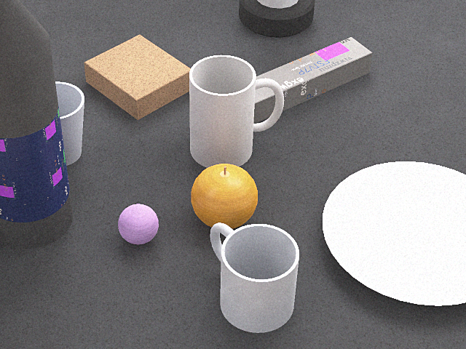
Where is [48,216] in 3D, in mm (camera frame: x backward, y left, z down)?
(-988, 191, 43)

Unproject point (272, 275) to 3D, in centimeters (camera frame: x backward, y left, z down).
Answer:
(-97.8, -4.1, 10.3)

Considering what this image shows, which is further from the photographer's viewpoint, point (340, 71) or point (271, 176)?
point (340, 71)

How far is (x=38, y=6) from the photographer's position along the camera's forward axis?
4.395ft

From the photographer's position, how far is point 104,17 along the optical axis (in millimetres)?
1324

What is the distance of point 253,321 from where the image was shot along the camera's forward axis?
922 mm

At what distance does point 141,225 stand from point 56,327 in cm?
13.6

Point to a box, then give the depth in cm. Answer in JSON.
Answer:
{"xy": [137, 76], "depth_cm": 117.6}

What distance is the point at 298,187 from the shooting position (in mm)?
1086

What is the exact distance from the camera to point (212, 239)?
0.969 m

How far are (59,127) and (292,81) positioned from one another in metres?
0.342

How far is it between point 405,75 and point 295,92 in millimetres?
165

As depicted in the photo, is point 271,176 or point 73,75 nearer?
point 271,176

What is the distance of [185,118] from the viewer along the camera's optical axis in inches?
46.07

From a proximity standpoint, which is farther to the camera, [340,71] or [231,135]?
[340,71]

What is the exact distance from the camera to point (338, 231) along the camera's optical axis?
3.332ft

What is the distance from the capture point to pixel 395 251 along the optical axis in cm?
101.1

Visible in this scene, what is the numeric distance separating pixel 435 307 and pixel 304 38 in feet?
1.565
